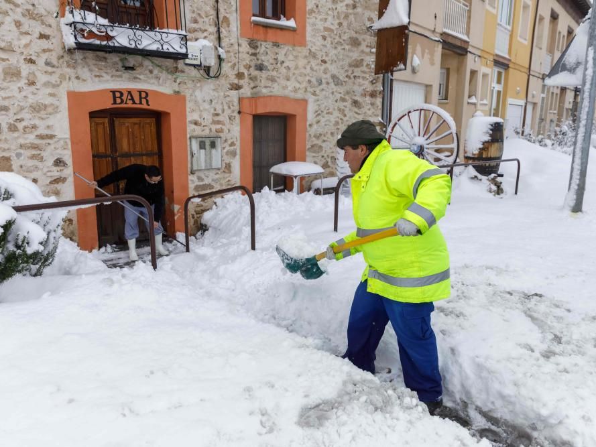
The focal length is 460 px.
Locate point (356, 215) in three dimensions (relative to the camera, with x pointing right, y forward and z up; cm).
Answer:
(38, 296, 5)

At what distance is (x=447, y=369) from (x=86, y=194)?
4.64 m

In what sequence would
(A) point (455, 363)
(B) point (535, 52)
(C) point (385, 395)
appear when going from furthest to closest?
(B) point (535, 52)
(A) point (455, 363)
(C) point (385, 395)

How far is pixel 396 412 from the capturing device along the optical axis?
2368 mm

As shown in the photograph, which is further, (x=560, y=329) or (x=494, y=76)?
(x=494, y=76)

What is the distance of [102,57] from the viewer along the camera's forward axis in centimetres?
550

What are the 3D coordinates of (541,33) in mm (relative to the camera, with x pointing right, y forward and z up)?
(10049, 18906, 7861)

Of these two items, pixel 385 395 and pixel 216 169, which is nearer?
pixel 385 395

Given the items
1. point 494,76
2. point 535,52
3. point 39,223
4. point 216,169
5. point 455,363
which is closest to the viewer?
point 455,363

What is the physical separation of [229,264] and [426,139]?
526 cm

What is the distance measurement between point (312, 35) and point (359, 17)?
1105 mm

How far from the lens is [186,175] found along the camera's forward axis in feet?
21.6

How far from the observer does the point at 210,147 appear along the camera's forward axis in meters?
6.76

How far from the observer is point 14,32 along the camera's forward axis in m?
4.89

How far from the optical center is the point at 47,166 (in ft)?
17.4

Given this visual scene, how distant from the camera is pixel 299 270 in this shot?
357 centimetres

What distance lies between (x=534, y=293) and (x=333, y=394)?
2.19m

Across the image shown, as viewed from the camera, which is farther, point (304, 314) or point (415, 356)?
point (304, 314)

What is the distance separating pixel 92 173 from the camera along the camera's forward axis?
18.7 feet

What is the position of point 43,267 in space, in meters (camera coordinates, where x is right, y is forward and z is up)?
(-1.98, 3.61, -0.34)

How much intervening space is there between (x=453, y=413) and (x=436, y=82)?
9813mm

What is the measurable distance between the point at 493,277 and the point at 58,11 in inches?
210

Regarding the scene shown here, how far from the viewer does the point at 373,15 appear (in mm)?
8298
